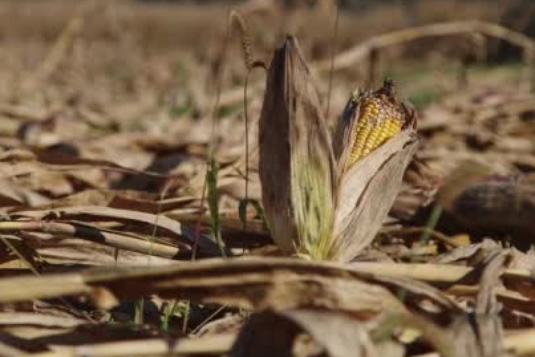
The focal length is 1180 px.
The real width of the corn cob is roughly 4 centimetres.
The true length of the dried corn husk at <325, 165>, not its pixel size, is 20 centimetres.
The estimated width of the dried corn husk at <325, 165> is 14 centimetres.
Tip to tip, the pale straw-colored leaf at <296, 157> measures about 19 centimetres.
